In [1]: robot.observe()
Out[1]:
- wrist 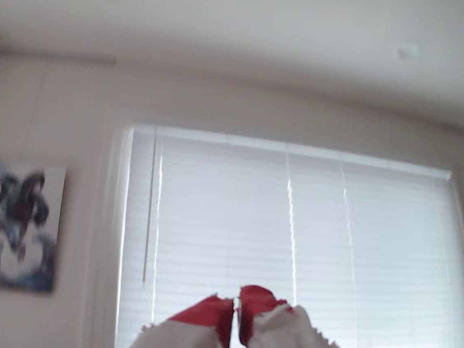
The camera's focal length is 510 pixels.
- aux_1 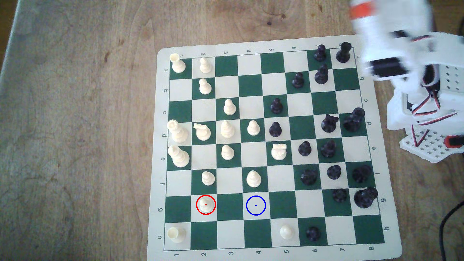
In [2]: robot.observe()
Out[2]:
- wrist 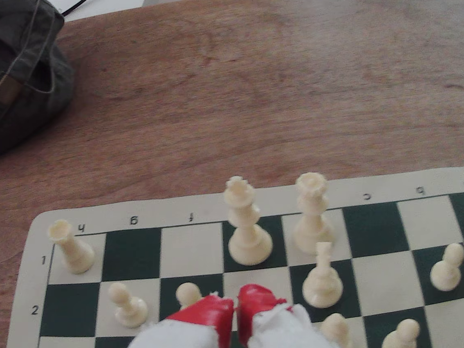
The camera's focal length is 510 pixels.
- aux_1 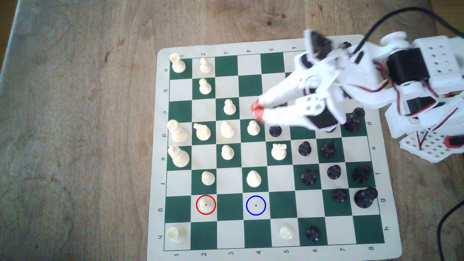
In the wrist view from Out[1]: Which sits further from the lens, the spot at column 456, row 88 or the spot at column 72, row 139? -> spot at column 456, row 88
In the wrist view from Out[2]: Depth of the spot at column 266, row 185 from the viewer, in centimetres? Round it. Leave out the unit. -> 33
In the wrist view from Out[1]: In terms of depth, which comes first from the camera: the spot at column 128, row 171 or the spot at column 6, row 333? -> spot at column 6, row 333
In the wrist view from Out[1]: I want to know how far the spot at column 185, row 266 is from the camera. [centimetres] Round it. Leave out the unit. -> 126
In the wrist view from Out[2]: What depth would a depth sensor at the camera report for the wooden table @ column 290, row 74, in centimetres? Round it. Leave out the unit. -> 40
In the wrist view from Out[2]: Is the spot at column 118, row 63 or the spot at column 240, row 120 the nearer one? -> spot at column 240, row 120
